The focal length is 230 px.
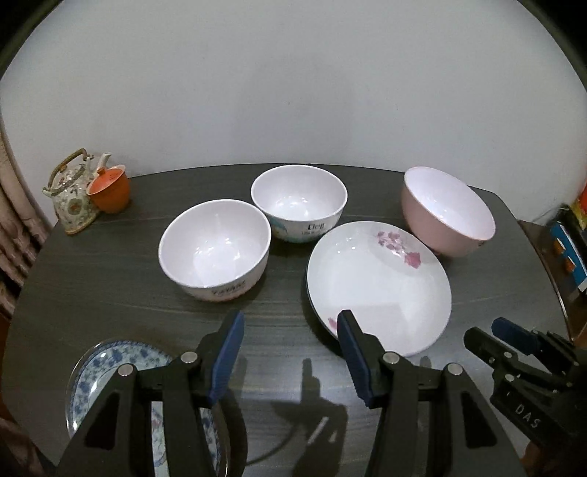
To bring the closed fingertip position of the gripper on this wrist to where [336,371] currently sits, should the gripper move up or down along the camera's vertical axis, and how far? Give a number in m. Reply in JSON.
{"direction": "down", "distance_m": 0.074}

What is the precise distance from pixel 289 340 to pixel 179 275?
12.3cm

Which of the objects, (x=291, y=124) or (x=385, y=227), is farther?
(x=291, y=124)

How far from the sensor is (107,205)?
0.970 feet

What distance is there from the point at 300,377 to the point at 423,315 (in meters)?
0.144

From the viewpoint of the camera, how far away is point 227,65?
10.54 inches

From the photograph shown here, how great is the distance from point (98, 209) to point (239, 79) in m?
0.352

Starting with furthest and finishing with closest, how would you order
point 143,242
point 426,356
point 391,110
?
1. point 391,110
2. point 143,242
3. point 426,356

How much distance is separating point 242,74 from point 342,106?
178 millimetres

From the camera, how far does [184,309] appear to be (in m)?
0.220

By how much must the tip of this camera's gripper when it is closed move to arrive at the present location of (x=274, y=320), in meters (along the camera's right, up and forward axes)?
(-0.015, -0.032, 0.087)

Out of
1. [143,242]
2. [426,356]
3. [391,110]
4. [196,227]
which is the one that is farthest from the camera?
[391,110]

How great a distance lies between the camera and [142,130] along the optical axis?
33.2 cm

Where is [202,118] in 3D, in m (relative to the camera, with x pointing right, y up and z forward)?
(-0.157, 0.238, 0.336)

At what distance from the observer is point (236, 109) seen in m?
0.330

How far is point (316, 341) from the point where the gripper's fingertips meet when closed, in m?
0.093

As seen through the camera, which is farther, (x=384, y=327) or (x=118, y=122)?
(x=118, y=122)

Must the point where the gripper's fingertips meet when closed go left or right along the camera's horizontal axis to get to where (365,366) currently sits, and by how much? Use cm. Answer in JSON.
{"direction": "right", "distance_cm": 2.8}

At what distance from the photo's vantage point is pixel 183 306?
0.222 metres

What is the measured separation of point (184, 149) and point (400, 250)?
41.2 cm

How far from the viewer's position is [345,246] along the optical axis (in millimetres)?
259

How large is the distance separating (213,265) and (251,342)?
94 millimetres

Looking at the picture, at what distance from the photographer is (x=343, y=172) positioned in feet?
1.306

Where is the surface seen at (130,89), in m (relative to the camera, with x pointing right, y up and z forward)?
(-0.302, 0.306, 0.263)

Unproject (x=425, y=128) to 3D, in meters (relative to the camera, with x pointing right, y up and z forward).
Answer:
(0.261, 0.240, 0.338)

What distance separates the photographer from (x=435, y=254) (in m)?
0.255
